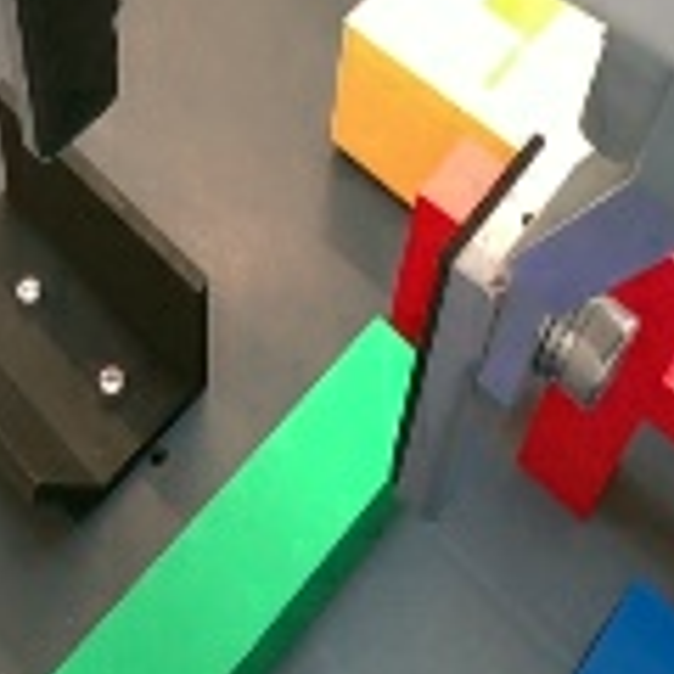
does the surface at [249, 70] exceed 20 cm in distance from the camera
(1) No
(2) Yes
(2) Yes
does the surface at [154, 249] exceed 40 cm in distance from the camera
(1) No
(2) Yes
(1) No
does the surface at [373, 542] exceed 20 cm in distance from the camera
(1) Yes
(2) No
(1) Yes
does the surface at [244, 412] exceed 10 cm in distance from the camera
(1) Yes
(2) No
(1) Yes
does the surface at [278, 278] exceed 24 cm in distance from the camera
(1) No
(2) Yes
(2) Yes
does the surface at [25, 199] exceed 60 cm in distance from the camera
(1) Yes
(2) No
(2) No
